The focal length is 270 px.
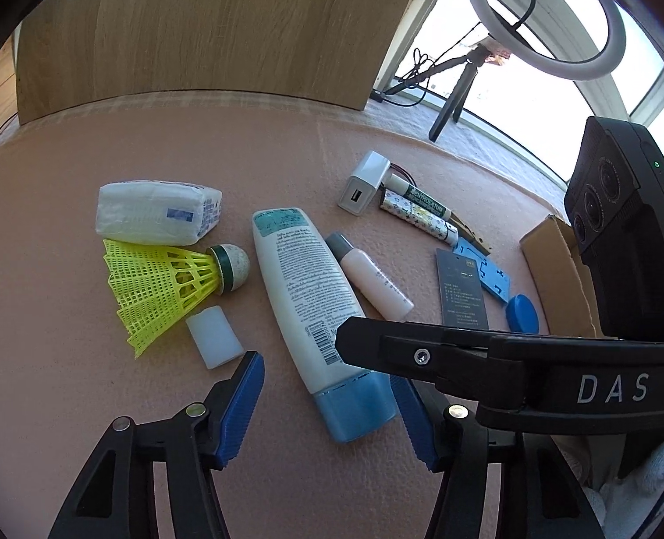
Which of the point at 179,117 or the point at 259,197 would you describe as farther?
the point at 179,117

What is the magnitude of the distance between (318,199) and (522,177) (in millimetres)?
547

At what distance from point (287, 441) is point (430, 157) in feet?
1.146

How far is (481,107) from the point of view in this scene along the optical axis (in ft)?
1.600

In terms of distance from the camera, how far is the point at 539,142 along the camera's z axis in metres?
0.573

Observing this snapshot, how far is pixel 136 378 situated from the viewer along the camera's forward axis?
0.359 feet

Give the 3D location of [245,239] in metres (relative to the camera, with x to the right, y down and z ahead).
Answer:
(-0.058, -0.021, 0.174)

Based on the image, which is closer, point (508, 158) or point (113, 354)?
point (113, 354)

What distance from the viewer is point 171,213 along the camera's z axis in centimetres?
9.7

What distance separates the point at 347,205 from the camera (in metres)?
0.212

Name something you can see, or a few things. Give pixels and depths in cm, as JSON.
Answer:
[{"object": "yellow shuttlecock", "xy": [164, 285], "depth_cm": 10.4}, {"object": "small white cap", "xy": [214, 333], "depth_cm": 12.7}, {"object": "open cardboard box", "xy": [554, 268], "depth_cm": 24.5}, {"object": "blue cap", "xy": [522, 314], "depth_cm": 21.8}, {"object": "tissue packet", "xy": [155, 213], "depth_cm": 9.5}]

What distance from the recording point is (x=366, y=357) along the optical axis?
95 millimetres

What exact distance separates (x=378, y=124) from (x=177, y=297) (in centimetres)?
33.1

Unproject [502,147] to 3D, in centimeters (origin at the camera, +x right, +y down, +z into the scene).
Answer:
(42.8, -31.5, 53.4)

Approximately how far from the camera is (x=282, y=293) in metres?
0.140

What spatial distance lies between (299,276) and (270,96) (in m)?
0.268

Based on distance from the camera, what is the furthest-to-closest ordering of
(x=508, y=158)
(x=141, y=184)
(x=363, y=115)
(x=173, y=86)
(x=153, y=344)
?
(x=508, y=158) > (x=363, y=115) > (x=173, y=86) > (x=153, y=344) > (x=141, y=184)

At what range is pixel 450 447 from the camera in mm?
60
